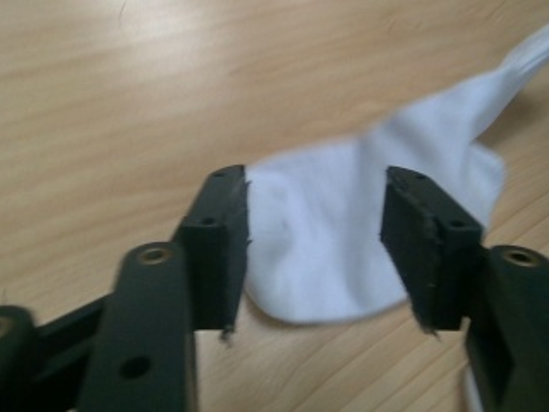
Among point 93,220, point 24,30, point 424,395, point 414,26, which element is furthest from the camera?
point 414,26

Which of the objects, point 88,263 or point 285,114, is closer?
point 88,263

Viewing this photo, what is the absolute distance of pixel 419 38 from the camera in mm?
268

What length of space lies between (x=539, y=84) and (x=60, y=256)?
0.32 m

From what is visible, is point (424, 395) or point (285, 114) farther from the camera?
point (285, 114)

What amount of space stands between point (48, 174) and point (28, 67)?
0.254ft

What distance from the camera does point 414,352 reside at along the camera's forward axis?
0.16 metres

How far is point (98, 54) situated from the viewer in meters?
0.23

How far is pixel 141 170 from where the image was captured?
191 millimetres

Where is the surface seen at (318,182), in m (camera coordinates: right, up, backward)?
(0.023, 0.012, -0.197)

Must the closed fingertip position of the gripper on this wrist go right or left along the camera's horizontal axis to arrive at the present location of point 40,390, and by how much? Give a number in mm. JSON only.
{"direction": "left", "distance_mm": 54}

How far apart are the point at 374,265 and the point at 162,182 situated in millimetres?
112

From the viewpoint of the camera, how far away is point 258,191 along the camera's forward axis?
0.19 meters

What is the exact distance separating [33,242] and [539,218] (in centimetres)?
25.5

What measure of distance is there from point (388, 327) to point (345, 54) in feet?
0.59

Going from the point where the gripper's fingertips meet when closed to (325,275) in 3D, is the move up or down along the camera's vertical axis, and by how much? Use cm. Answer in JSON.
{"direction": "down", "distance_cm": 3.0}

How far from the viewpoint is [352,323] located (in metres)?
0.16

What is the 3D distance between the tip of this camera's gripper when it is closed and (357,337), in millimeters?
76

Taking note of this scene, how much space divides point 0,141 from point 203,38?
12.9cm

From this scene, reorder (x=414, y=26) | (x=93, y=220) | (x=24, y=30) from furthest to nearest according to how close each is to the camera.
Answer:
(x=414, y=26)
(x=24, y=30)
(x=93, y=220)

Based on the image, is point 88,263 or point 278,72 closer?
point 88,263

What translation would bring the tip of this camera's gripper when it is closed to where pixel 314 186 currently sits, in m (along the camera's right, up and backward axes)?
(0.006, 0.012, -0.085)

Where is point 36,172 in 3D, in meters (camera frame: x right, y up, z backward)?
(-0.115, 0.016, -0.185)

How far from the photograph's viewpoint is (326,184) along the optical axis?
0.20 metres

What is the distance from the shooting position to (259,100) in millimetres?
222

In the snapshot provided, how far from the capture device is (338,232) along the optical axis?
18.3 cm

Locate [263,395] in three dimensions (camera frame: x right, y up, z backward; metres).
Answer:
(-0.004, -0.074, -0.146)
